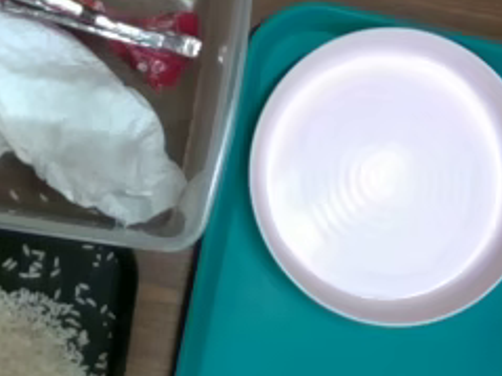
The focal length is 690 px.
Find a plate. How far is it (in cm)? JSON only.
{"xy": [391, 156], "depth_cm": 44.4}
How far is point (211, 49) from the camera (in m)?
0.408
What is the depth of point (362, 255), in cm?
44.1
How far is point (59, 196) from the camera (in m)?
0.419
